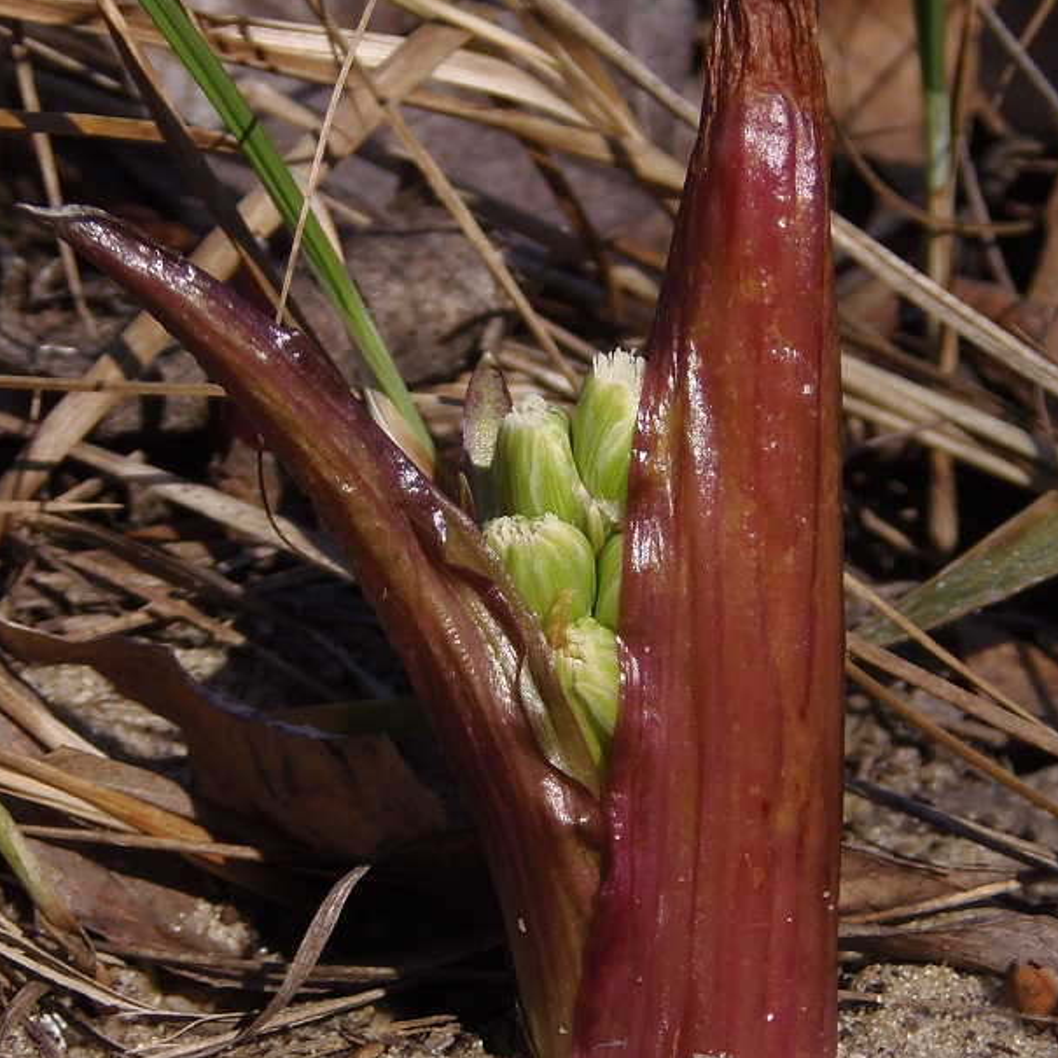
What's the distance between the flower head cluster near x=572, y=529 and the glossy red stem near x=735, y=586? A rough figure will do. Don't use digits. One centimetre.
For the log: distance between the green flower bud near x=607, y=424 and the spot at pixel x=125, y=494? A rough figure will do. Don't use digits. Six centimetres.
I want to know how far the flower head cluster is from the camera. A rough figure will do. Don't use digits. Fourteen centimetres.
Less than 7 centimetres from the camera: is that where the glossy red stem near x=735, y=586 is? No.
